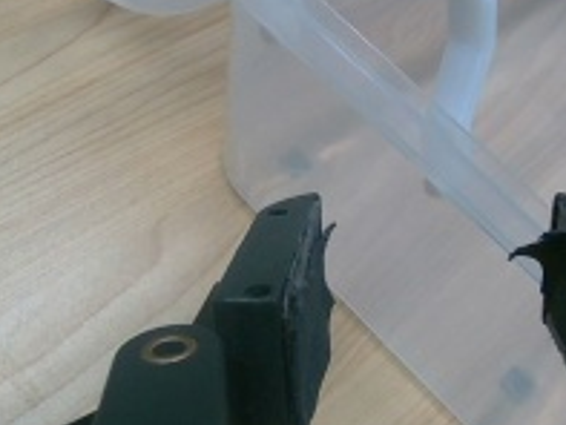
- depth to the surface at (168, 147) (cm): 25
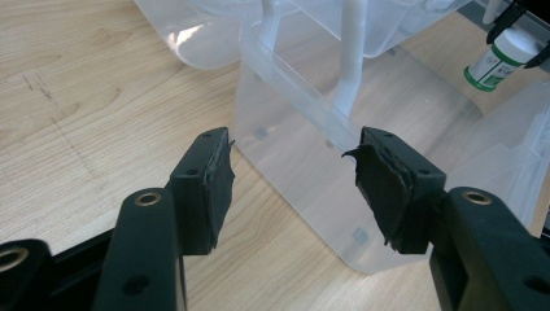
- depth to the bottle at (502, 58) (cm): 29
